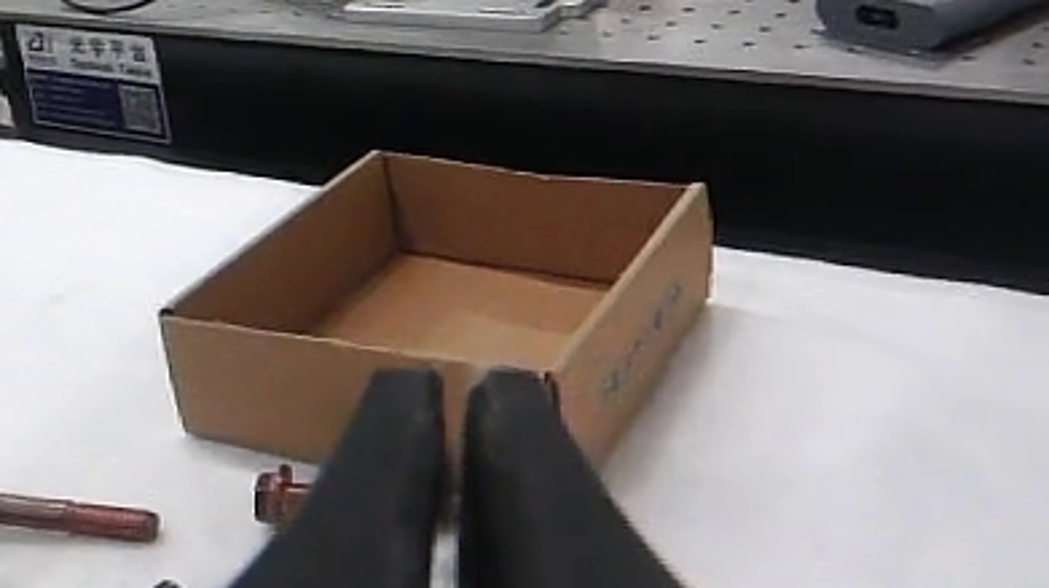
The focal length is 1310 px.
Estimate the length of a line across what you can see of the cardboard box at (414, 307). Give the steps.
Actual span: about 20.1 cm
Edge pixels: (170, 307), (701, 307)
Span in the image = 701 - 170 = 531 px
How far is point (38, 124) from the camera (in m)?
0.884
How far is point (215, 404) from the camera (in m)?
0.465
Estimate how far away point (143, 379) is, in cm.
51.8
